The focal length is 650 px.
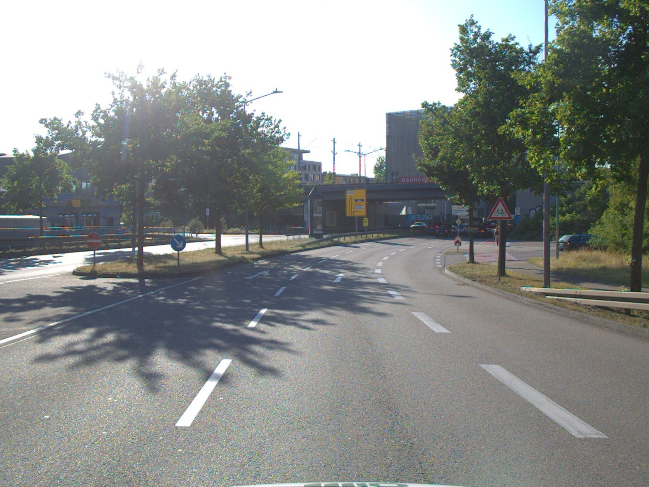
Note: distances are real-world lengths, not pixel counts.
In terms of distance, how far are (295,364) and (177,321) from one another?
416cm

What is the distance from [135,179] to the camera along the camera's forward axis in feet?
82.3

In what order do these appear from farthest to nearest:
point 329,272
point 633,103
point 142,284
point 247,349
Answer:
point 329,272 > point 142,284 > point 633,103 > point 247,349

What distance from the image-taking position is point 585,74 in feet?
42.3

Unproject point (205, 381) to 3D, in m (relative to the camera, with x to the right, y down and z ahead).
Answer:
(-1.27, 1.40, 6.99)

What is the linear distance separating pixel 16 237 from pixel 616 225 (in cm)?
3669

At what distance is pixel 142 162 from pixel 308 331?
13.7m

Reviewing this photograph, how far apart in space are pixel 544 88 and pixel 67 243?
39.8 meters

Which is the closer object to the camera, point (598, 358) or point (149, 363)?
point (149, 363)

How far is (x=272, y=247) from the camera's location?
157 feet

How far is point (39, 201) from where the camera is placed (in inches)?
1540

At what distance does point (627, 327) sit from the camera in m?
11.6

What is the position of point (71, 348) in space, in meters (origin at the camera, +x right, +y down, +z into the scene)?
(-3.40, 1.34, 8.80)

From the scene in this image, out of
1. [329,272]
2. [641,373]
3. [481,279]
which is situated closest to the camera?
[641,373]

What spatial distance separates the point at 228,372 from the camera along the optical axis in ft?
24.5

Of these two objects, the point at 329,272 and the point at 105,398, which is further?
the point at 329,272

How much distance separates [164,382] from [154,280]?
1495cm

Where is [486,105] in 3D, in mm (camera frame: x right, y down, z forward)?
(5640, -4595, 22825)

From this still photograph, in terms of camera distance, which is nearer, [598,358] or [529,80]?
[598,358]

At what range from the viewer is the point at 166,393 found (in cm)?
655

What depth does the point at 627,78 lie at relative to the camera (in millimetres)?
12506

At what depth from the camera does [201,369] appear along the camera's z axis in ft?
24.9

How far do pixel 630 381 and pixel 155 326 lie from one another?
7.25m
